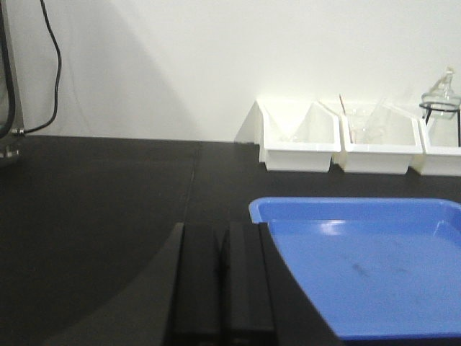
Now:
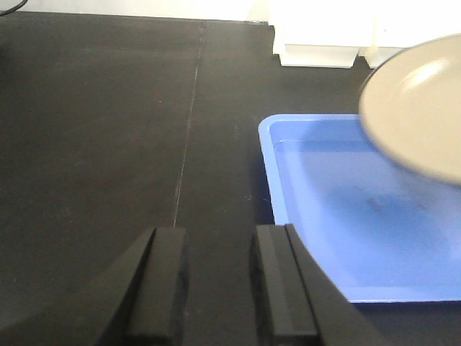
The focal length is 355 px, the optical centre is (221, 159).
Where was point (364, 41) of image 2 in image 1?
[335, 147]
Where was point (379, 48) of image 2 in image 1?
[348, 154]
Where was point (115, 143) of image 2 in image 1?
[117, 224]
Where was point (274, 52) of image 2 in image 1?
[260, 160]
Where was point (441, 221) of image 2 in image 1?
[424, 281]
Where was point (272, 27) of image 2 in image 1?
[258, 145]
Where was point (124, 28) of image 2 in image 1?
[130, 146]
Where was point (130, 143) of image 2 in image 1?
[131, 224]
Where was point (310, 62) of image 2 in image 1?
[291, 167]
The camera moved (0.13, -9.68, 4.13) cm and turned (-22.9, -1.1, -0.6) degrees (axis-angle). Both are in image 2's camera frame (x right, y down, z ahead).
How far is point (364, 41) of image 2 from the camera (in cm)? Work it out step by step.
In image 1: (335, 147)
Lens distortion: small
Without the rotation = (335, 147) rotated by (22.9, 1.1, 0.6) degrees = (356, -4)
Shift in y = -4 − 41 = -45 px
Pixels from centre = -4 − 159 = -163 px
Depth = (focal length × move down − pixels from centre × move ahead) ÷ shift = (355 × (-9.68) − (-163) × 4.13) ÷ (-45) = (-3436.4 − (-673.19)) ÷ (-45) = -2763.21 ÷ (-45) = 61.4 cm
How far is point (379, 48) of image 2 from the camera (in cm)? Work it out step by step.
In image 1: (348, 154)
Lens distortion: small
Without the rotation = (348, 154) rotated by (22.9, 1.1, 0.6) degrees = (369, 4)
Shift in y = 4 − 48 = -44 px
Pixels from centre = 4 − 159 = -155 px
Depth = (focal length × move down − pixels from centre × move ahead) ÷ shift = (355 × (-9.68) − (-155) × 4.13) ÷ (-44) = (-3436.4 − (-640.15)) ÷ (-44) = -2796.25 ÷ (-44) = 63.6 cm
